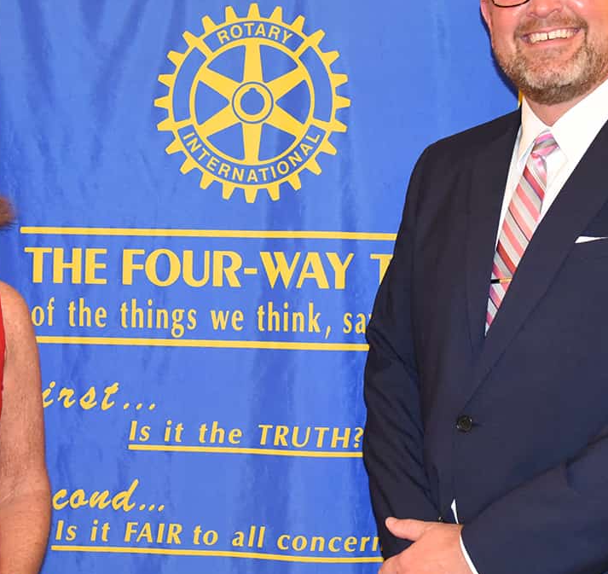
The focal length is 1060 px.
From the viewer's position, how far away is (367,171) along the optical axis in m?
2.18

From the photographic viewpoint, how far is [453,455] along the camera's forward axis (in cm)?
171

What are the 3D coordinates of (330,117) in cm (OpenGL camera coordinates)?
(5, 34, -216)

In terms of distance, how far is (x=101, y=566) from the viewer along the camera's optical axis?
2127 millimetres

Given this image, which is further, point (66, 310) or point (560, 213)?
point (66, 310)

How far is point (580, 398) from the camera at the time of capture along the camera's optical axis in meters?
1.62

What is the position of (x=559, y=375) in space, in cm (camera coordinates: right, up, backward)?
(38, -13, -162)

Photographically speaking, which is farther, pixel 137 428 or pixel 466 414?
pixel 137 428

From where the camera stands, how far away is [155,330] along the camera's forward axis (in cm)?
215

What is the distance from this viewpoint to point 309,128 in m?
2.16

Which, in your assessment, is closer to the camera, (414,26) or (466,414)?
(466,414)

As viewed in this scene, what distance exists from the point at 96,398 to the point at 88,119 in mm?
577

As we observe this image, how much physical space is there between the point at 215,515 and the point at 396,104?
0.91m

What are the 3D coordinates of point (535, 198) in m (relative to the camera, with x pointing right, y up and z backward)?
(0.38, 0.15, -1.78)

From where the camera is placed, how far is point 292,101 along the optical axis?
216 centimetres

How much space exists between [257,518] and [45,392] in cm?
50

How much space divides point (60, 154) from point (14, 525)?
30.4 inches

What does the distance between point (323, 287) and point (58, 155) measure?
61 cm

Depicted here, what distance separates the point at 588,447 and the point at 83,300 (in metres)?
1.07

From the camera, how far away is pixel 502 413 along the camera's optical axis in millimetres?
1650

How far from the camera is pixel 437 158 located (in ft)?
6.58
